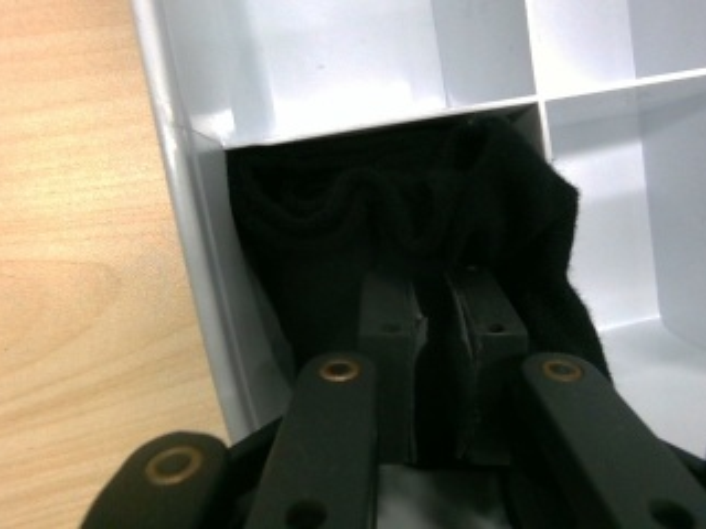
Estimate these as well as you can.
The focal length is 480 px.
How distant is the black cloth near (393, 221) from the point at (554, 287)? About 28 mm.
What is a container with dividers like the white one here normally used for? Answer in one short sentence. It is used to store items sorted into separate sections.
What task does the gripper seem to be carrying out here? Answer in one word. Organizing
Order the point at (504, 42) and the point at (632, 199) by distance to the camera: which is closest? The point at (504, 42).
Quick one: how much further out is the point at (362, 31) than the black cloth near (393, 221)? About 55 mm.
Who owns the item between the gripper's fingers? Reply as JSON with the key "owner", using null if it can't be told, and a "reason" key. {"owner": null, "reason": "The photo doesn't show who owns it."}
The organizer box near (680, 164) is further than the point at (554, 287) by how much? About 55 mm.
